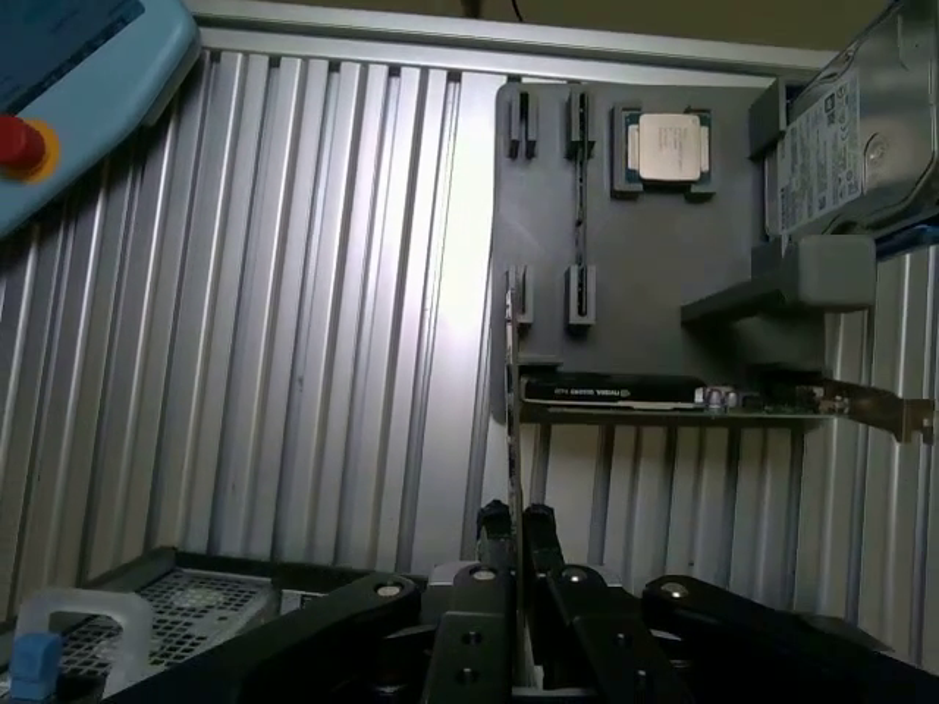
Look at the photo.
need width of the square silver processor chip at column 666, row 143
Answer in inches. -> Maybe 1.9 inches.
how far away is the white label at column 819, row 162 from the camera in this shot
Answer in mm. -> Around 295 millimeters.
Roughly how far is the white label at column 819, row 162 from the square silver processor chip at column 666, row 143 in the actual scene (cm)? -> Estimated: 8.6 centimeters.
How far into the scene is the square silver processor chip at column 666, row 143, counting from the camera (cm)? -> Its depth is about 34.9 centimeters.
